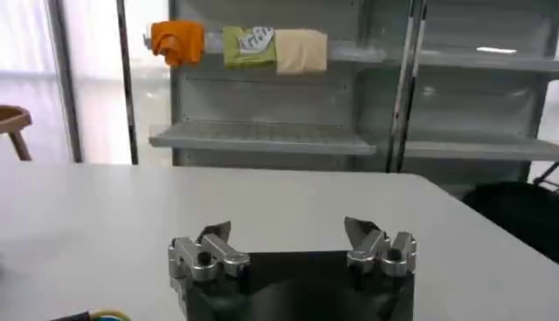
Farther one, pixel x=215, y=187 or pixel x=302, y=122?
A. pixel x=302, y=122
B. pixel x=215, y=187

A. pixel x=302, y=122

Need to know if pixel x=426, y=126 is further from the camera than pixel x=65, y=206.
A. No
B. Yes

B. Yes

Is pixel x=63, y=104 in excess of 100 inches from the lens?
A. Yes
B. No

B. No

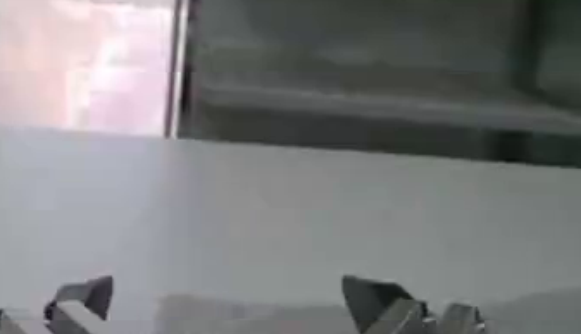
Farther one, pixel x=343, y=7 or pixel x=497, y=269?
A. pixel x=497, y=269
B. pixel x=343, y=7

B. pixel x=343, y=7

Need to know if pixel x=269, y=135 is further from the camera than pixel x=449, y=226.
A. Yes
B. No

A. Yes

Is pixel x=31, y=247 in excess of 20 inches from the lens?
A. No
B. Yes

A. No

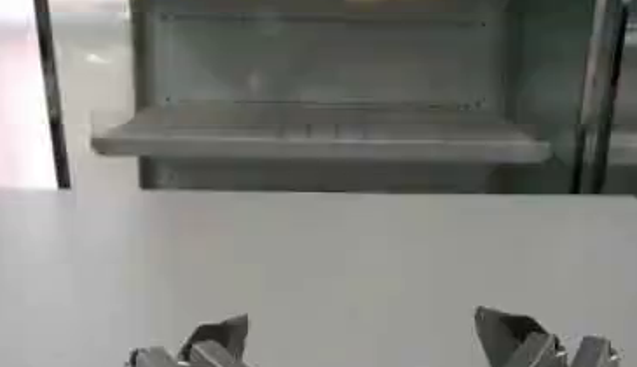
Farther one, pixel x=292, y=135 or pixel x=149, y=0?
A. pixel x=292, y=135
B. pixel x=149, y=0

B. pixel x=149, y=0

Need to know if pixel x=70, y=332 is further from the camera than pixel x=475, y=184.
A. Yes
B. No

B. No

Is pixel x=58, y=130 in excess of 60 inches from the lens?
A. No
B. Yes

A. No

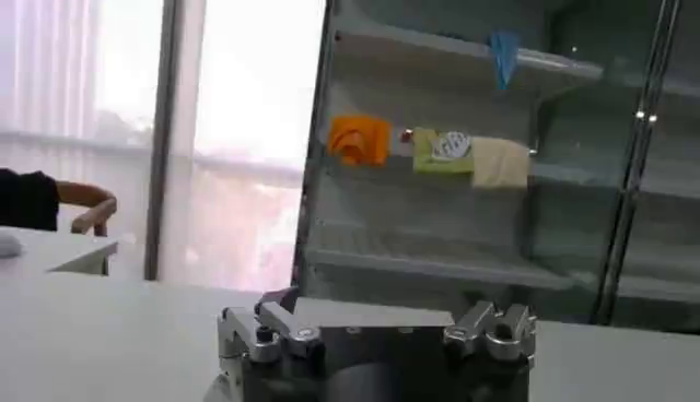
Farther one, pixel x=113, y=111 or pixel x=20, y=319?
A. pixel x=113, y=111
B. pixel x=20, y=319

A. pixel x=113, y=111

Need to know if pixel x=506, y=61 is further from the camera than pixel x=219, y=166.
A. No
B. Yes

A. No

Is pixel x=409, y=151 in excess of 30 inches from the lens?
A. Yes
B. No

A. Yes

